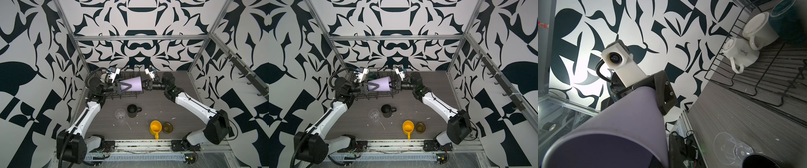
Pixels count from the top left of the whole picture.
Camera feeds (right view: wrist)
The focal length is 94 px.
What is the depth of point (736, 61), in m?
0.370
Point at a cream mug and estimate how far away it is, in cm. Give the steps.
Pixel: (759, 32)
Edges: (752, 18), (767, 45)
Apparent size = sqrt((767 - 752)^2 + (45 - 18)^2) = 31 px
True size: about 10.4 cm
Depth = focal length * true size / apparent size = 94 * 10.4 / 31 = 31.5 cm
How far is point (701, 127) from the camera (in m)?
0.525
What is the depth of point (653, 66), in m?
0.611
